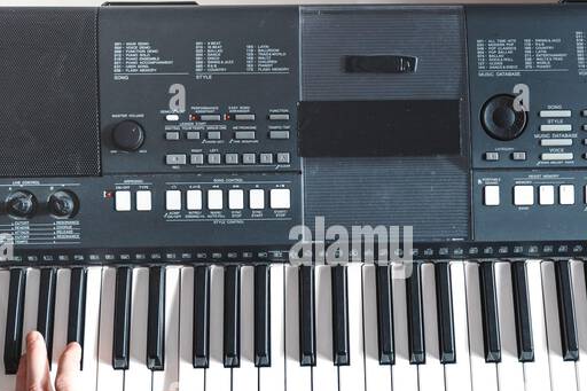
approx. length of the digital keyboard black key at (201, 318) - 9.4 centimeters.
the digital keyboard black key at (201, 318) depth estimate - 108.8 centimeters.
